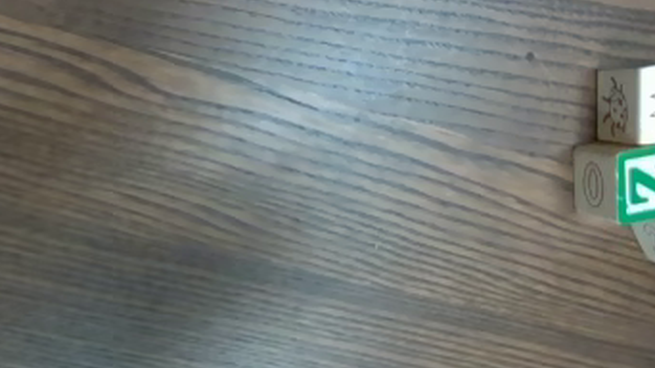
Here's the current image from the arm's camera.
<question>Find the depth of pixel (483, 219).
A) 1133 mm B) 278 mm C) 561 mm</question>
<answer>B</answer>
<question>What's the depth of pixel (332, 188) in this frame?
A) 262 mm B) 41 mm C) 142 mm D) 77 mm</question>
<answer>A</answer>
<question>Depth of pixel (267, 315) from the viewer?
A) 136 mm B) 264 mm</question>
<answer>B</answer>
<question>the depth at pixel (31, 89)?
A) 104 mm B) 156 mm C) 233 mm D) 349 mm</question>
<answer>C</answer>
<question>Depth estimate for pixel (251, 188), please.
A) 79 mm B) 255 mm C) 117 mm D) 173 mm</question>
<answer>B</answer>
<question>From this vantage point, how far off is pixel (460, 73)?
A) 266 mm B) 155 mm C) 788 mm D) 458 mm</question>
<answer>A</answer>
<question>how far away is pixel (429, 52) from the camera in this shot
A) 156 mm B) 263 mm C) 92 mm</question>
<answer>B</answer>
